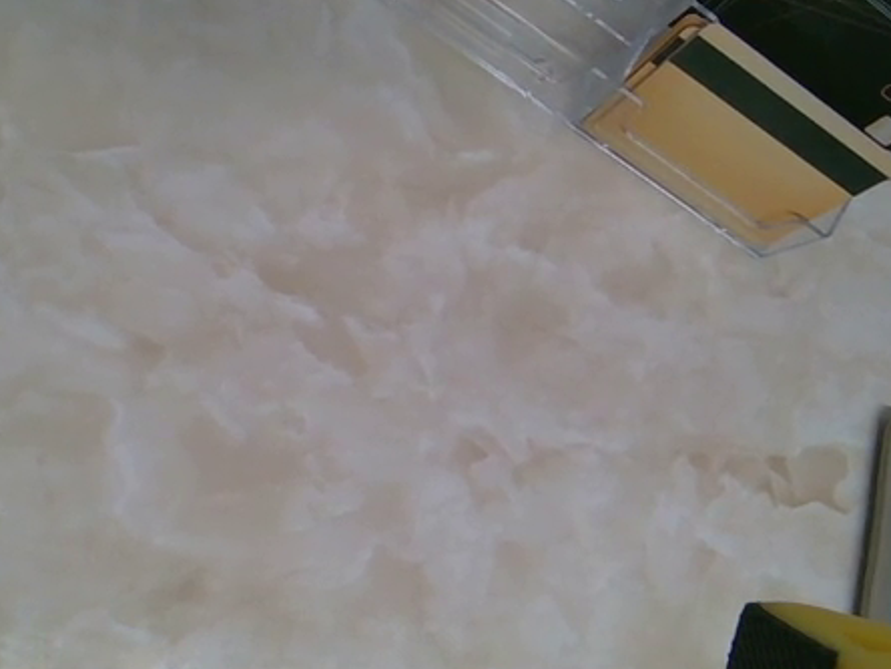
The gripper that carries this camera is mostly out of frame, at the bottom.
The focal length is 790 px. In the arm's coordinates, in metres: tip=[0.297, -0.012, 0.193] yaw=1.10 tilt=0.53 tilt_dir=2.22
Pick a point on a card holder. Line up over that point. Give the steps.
Card holder: at (803, 131)
Going straight down, the gripper lands at: (212, 459)
Offset right in the image: about 0.190 m
Offset up in the image: about 0.110 m
Image right, in the arm's axes = (cos(yaw), sin(yaw)) = (cos(1.10), sin(1.10)) = (0.454, 0.891)
Image up, in the arm's axes = (-sin(yaw), cos(yaw)) = (-0.891, 0.454)
Move = offset right * image right + offset up * image up = 0.190 * (0.454, 0.891) + 0.110 * (-0.891, 0.454) = (-0.012, 0.219) m
Goal = tip + move = (0.297, -0.012) + (-0.012, 0.219) = (0.285, 0.207) m
Distance to move = sqrt((-0.012)^2 + 0.219^2) = 0.219 m
Lined up before the move (within 0.02 m)? 0.219 >= 0.02, so no
